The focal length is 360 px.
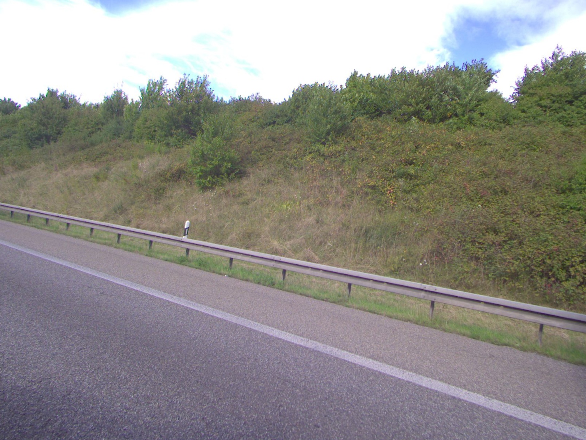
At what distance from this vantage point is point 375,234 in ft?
46.0

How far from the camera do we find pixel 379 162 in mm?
18053

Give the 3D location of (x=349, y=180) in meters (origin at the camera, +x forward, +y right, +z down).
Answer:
(18.32, 2.89, -1.95)

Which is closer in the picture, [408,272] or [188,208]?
[408,272]

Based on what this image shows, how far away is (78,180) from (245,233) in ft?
67.1

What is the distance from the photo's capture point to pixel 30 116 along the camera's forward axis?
4910 cm

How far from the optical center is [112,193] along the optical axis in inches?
993

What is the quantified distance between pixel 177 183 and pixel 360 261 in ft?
51.6

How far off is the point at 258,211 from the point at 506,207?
1094 centimetres

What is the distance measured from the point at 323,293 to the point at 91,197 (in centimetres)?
2182

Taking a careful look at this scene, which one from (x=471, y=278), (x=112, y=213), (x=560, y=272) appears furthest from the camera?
(x=112, y=213)

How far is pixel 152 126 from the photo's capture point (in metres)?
38.2

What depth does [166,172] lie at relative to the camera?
24.9 m

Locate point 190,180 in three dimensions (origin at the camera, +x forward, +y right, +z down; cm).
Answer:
(2399, -668, -246)

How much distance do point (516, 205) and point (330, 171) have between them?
31.3 ft

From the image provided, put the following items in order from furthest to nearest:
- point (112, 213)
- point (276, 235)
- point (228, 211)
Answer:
point (112, 213) > point (228, 211) > point (276, 235)

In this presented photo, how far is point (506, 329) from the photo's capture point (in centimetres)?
851

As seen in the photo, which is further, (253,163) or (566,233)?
(253,163)

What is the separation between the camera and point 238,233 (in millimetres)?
15892

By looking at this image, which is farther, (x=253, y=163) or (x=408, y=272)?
(x=253, y=163)

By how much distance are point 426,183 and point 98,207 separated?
18.9 m

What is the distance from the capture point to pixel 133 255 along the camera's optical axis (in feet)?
38.5

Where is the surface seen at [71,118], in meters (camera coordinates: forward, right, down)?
(46.42, -27.63, -12.10)
